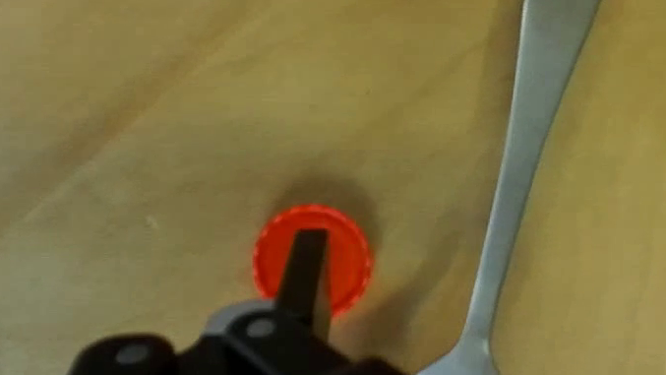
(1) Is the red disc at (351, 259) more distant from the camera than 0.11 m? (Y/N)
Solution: Y
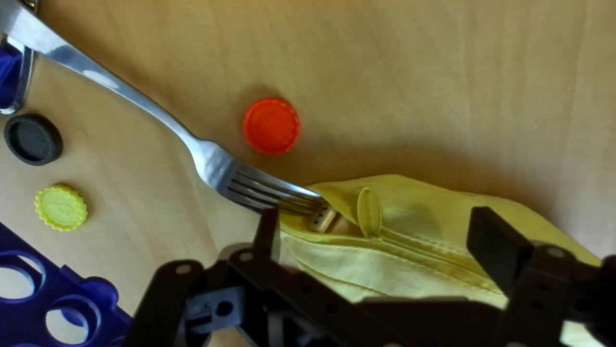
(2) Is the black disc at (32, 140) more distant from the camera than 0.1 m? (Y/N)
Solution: Y
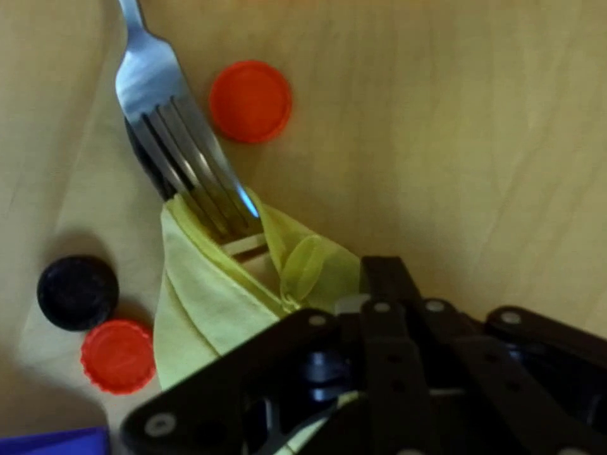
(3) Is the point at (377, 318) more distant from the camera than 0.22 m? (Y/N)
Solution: N
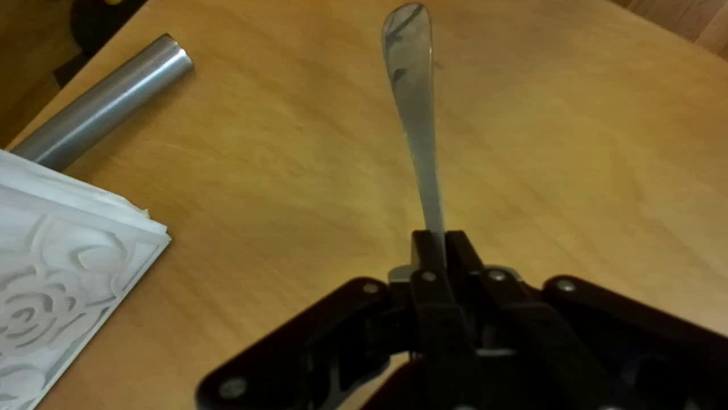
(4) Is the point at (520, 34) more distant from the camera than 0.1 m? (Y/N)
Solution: Y
